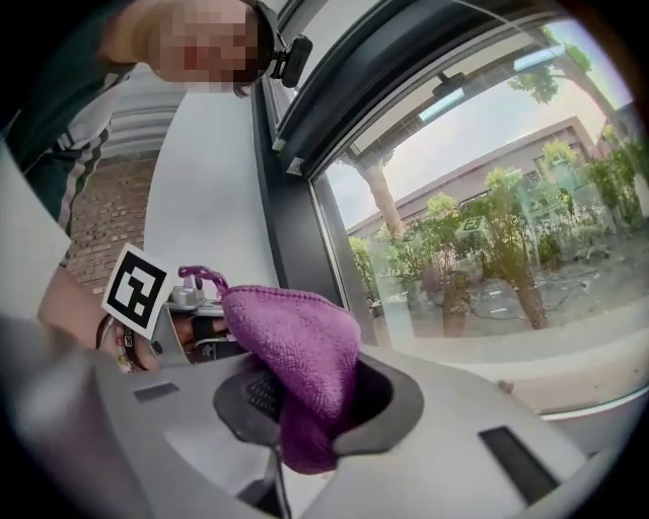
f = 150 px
Q: Find the distance between the spot at column 345, row 299 and the cloth @ column 299, row 349. I need it in cm. Round it. Don't use digits.
A: twenty-nine centimetres
Q: camera to the spot at column 372, row 330 distance pls
I need it in cm. Round it. Don't use digits.
A: thirty-three centimetres
Q: which is deeper the spot at column 427, row 319 or the cloth @ column 299, row 349
A: the spot at column 427, row 319
